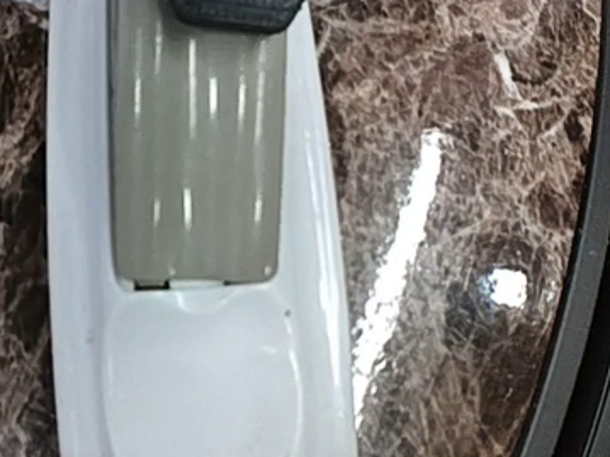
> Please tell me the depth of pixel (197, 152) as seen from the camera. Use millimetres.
around 82 mm
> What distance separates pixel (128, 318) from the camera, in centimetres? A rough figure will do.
around 8 cm
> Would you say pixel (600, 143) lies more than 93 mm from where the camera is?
yes
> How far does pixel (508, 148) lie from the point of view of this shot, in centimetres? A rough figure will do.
around 12 cm
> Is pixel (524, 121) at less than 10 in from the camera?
yes
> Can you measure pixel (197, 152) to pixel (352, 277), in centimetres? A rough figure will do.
around 4 cm
